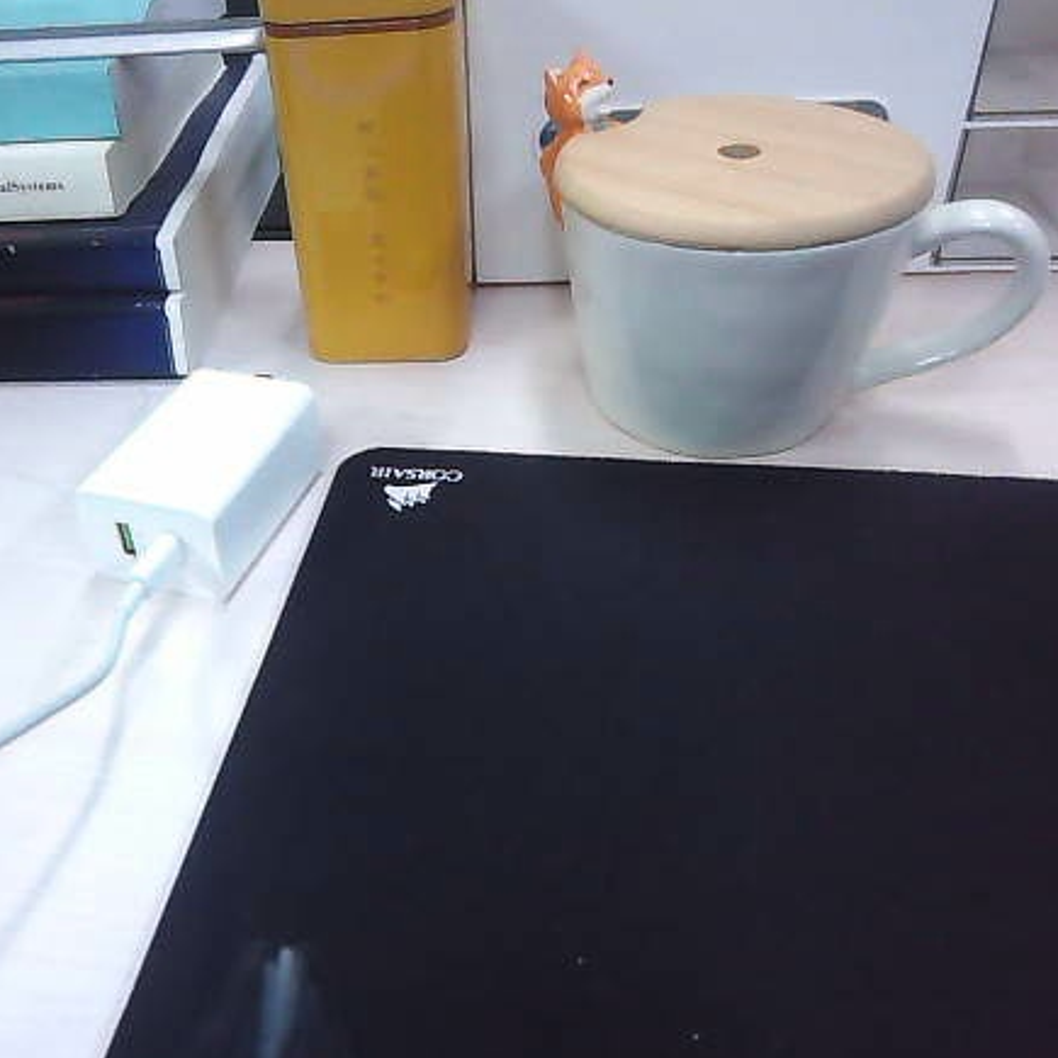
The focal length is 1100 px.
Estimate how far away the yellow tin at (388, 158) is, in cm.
36.3
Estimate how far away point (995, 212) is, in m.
0.31
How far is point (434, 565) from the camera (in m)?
0.31
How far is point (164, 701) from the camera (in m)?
0.28
